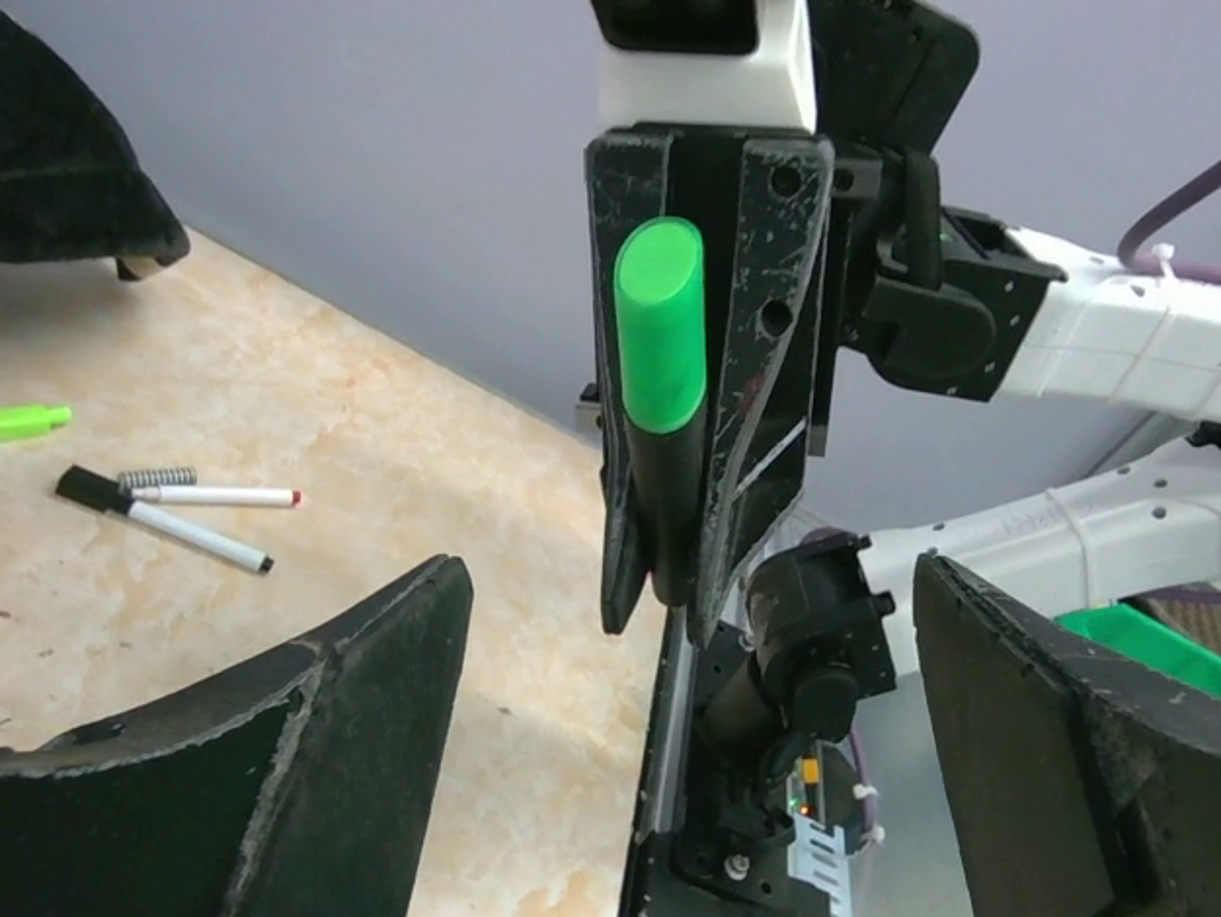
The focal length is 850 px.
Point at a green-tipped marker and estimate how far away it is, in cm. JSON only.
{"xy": [660, 350], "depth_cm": 15.7}
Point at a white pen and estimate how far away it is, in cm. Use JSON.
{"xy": [86, 488], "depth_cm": 41.0}
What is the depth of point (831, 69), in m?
0.27
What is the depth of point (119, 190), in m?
0.42
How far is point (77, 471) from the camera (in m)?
0.41
